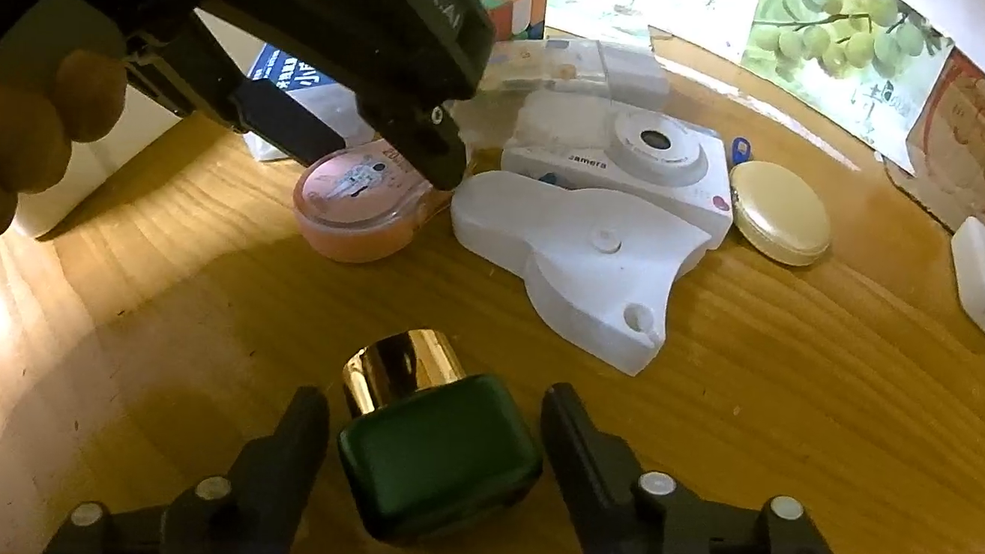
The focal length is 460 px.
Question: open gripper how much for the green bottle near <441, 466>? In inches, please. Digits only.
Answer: 1.4

